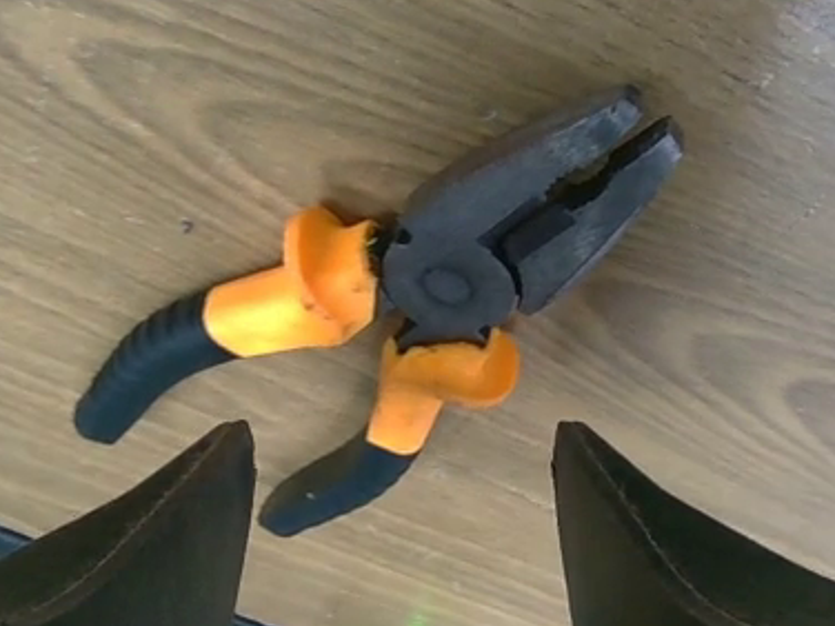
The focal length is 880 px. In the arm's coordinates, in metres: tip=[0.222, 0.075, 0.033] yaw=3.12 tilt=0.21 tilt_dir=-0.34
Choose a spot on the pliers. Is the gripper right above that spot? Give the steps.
Pliers: at (511, 223)
Going straight down, the gripper lands at: (411, 404)
Gap right in the image: about 0.016 m
Gap up in the image: about 0.042 m
Image right, in the arm's axes = (cos(yaw), sin(yaw)) = (cos(3.12), sin(3.12)) = (-1.000, 0.022)
Image up, in the arm's axes = (-sin(yaw), cos(yaw)) = (-0.022, -1.000)
Move = gap right * image right + gap up * image up = 0.016 * (-1.000, 0.022) + 0.042 * (-0.022, -1.000) = (-0.017, -0.042) m
Target = tip + move = (0.222, 0.075) + (-0.017, -0.042) = (0.205, 0.033) m
Distance to move = sqrt((-0.017)^2 + (-0.042)^2) = 0.045 m
Lined up (within 0.02 m)? 0.045 >= 0.02, so no
